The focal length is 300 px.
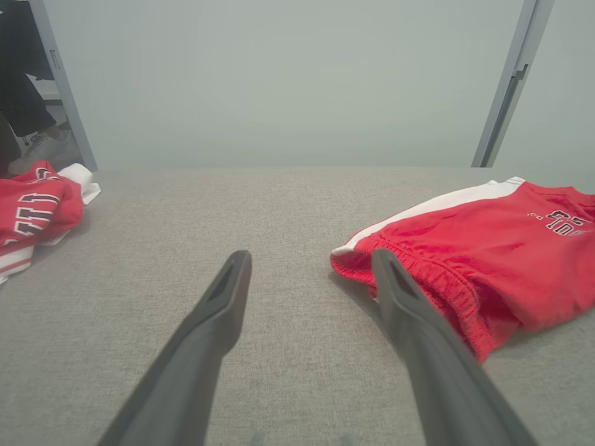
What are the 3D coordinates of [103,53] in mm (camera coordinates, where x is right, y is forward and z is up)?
(-374, 609, 327)

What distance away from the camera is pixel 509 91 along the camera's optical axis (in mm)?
686

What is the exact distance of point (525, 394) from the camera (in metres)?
0.17

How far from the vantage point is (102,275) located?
244 millimetres

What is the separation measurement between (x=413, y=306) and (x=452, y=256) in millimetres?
141

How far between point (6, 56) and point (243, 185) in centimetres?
144.4

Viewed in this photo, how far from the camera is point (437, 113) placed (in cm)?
70.0

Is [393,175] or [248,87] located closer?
[393,175]

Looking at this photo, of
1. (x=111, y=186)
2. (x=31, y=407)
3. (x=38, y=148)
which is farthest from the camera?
(x=38, y=148)

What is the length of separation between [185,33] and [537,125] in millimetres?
828

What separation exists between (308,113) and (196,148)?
267 mm

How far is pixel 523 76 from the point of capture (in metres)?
0.66

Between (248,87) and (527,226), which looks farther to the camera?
(248,87)

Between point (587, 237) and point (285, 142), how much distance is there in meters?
0.59

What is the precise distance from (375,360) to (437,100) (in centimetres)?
67.4

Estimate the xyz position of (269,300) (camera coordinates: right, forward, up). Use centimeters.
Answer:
(-2.1, 22.0, -5.6)

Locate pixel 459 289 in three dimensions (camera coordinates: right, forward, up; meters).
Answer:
(0.096, 0.174, -0.039)

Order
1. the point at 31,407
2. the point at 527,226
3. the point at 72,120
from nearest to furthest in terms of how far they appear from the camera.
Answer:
the point at 31,407
the point at 527,226
the point at 72,120

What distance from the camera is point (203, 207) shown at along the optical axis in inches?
13.16

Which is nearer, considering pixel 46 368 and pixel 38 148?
pixel 46 368

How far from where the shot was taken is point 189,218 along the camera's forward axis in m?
0.31

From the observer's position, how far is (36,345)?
0.19m

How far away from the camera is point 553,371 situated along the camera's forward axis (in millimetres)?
176
